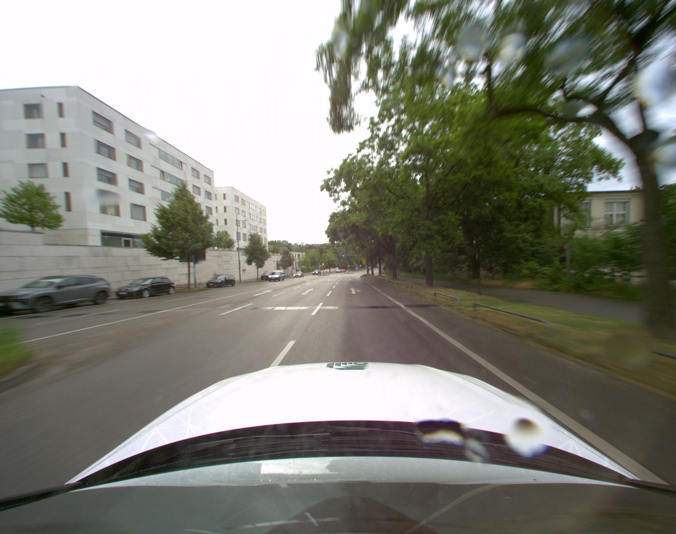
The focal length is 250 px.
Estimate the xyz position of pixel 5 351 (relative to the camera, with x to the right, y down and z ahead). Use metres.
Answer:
(-5.17, 1.29, 4.11)

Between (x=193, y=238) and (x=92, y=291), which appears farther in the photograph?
(x=193, y=238)

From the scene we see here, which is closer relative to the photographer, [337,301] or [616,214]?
[337,301]

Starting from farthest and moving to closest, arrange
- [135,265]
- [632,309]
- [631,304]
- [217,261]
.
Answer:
[217,261] > [135,265] > [631,304] > [632,309]

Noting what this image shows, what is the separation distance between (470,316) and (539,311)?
1.99m

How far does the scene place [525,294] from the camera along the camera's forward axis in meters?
11.4

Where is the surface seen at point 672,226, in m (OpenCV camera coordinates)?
(9.72, -1.17, 7.17)

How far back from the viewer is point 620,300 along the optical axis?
329 inches

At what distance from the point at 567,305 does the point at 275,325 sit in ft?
31.1

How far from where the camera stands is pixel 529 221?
15112 mm

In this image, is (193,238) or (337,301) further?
(193,238)

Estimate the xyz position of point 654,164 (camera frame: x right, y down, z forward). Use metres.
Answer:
(5.10, -1.63, 3.97)

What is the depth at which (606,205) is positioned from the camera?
22.2 meters

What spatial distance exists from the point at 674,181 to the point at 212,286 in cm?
3450

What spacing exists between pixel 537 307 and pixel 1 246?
94.2ft

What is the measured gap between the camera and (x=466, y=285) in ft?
60.4

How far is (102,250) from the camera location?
75.2 feet

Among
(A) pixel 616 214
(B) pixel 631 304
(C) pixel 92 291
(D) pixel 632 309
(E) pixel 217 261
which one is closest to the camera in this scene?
(D) pixel 632 309

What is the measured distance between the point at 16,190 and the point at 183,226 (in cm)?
1413

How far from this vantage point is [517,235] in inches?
552

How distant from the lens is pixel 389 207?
1345 centimetres

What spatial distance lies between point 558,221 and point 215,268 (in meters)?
44.2

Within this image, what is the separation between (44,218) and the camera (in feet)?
87.6
